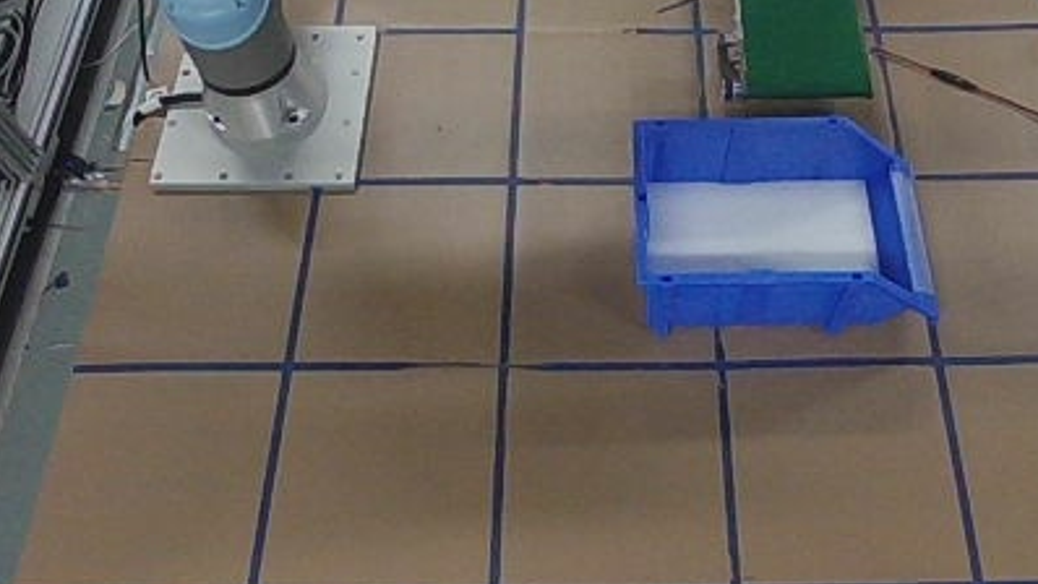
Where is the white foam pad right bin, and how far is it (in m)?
(689, 225), 1.113 m
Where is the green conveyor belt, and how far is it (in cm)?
(799, 24), 121.1 cm
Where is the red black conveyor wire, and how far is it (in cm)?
(945, 76), 125.6 cm
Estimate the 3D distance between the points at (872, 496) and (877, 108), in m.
0.496
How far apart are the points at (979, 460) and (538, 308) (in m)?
0.498
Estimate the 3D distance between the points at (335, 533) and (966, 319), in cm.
72.0
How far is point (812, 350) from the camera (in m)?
1.067
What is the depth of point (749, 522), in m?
0.978
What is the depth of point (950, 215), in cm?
115.1
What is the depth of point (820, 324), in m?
1.073
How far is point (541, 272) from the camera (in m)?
1.120
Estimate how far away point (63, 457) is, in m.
1.016
